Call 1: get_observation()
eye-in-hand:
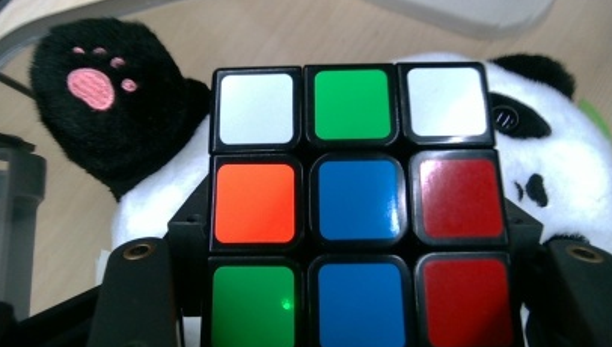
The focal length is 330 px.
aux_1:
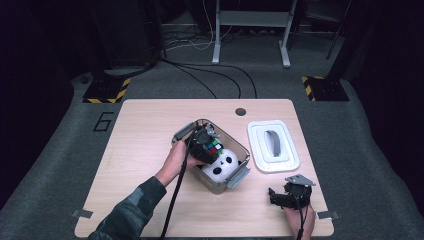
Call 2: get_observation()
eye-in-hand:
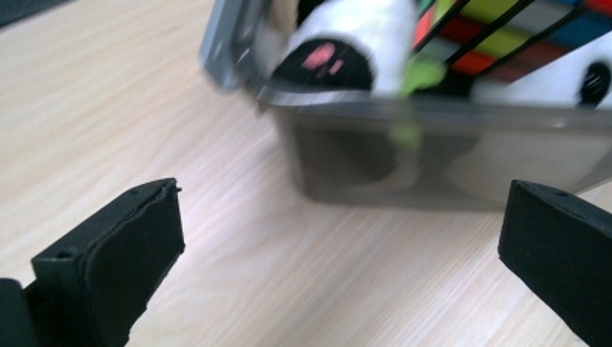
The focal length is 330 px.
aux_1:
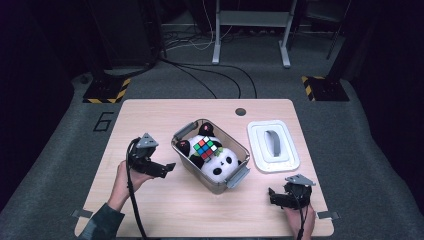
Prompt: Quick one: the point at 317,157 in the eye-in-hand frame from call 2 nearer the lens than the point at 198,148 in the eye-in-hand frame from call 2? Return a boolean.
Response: true

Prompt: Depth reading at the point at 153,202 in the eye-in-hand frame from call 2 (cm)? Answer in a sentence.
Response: The distance from the camera to the point at 153,202 in the eye-in-hand frame from call 2 comes out to 7.4 cm.

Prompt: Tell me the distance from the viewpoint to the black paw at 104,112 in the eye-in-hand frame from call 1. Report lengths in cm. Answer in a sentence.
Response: The black paw at 104,112 in the eye-in-hand frame from call 1 appears at a camera distance of 10.9 cm.

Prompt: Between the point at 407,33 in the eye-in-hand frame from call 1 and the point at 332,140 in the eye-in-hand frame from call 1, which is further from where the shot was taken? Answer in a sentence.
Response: Of the point at 332,140 in the eye-in-hand frame from call 1 and the point at 407,33 in the eye-in-hand frame from call 1, the one sitting further away is the point at 407,33 in the eye-in-hand frame from call 1.

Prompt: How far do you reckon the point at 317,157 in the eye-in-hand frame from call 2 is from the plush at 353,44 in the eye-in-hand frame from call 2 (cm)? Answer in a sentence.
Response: Between the point at 317,157 in the eye-in-hand frame from call 2 and the plush at 353,44 in the eye-in-hand frame from call 2, the distance is 5.7 cm.

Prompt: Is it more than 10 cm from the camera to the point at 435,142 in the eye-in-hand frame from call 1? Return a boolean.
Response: false

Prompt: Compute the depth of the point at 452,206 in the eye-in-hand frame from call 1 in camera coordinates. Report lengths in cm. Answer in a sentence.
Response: The distance from the camera to the point at 452,206 in the eye-in-hand frame from call 1 is 6.7 cm.

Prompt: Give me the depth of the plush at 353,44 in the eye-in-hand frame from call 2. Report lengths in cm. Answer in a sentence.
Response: The plush at 353,44 in the eye-in-hand frame from call 2 appears at a camera distance of 15.3 cm.

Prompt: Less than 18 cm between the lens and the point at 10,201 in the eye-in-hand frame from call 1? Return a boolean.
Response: true

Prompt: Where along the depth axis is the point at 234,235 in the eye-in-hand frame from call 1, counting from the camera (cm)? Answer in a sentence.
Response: The point at 234,235 in the eye-in-hand frame from call 1 is at a depth of 6.9 cm.

